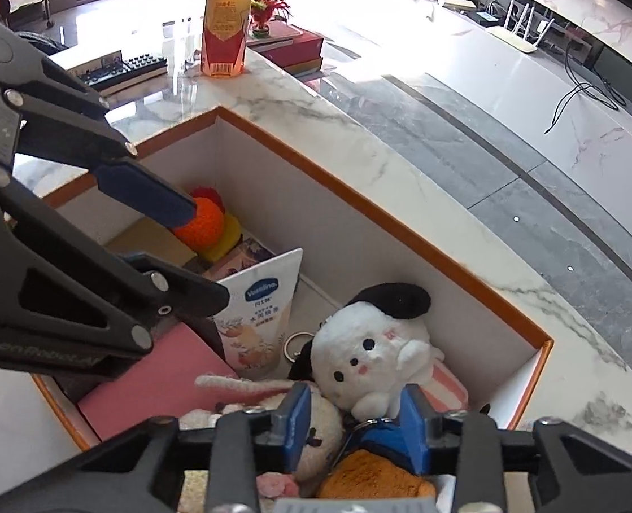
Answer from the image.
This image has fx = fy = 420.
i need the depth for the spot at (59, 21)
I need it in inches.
67.5
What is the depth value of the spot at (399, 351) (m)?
0.253
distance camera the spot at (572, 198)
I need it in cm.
127.4
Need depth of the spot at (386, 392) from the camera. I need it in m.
0.249
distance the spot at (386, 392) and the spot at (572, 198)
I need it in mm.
1360
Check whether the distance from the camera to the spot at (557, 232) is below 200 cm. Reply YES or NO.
YES
